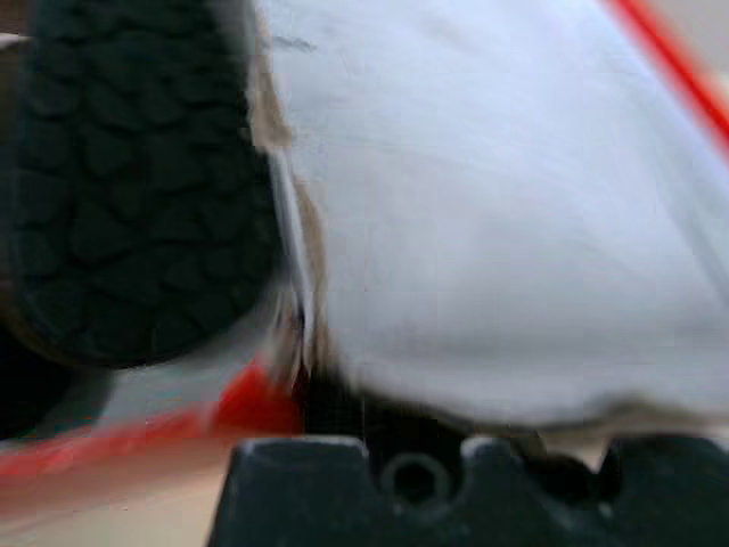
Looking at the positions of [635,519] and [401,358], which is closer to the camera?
[635,519]

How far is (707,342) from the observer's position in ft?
0.366

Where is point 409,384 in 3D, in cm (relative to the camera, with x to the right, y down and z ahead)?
(1.1, 2.4, 9.6)

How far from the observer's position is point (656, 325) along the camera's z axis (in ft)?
0.377

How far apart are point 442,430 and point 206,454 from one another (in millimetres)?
64

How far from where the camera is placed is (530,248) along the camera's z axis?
0.120m

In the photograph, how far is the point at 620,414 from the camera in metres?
0.093

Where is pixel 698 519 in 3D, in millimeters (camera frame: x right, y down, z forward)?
(38, 27, 50)

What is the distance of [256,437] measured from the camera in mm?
94

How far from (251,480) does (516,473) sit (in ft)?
0.104

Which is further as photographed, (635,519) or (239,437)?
(239,437)

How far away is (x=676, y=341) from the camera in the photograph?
0.113 metres

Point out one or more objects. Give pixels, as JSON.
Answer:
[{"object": "black tread sole", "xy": [138, 181]}]

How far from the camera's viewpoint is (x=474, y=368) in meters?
0.102

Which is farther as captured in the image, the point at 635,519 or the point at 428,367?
the point at 428,367

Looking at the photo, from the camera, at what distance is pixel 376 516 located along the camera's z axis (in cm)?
4.9
